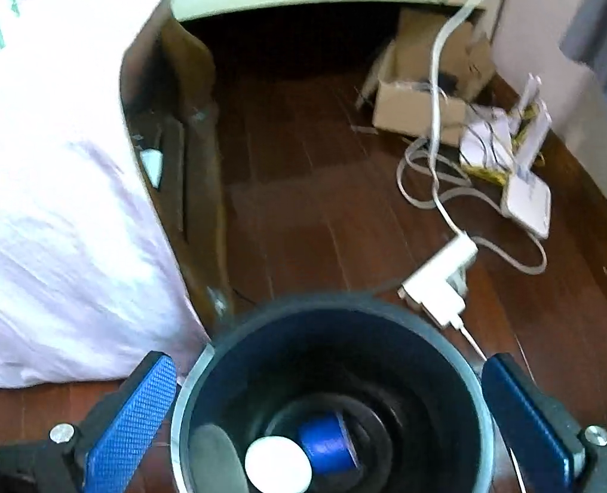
Is it the case that the white power strip @ [438, 279] lies farther from the camera than the round black plastic waste bin @ [199, 434]? Answer yes or no.
Yes
Is it the case that the spot at pixel [158, 140] lies farther from the camera than the spot at pixel [221, 77]? Answer yes or no.
No
What's the depth to the dark wooden floor @ [324, 171]? A rough figure will do.
72 centimeters
Compared with the spot at pixel [515, 155], is the spot at pixel [76, 429] closer to the camera? Answer yes or no.
Yes
How long would a straight line from the round black plastic waste bin @ [199, 434] to the dark wooden floor @ [324, 171] be? A rough figure will do.
56 centimeters
Give me the range from the camera to the spot at pixel [332, 406]. A rough figure will do.
44 centimeters
I'd like to know the distance between the white power strip @ [438, 279] and the spot at pixel [76, 429]. A rough figure will do.
51 centimeters
How far back from the lens is the spot at pixel [443, 344]? A rough figure will do.
27 centimeters
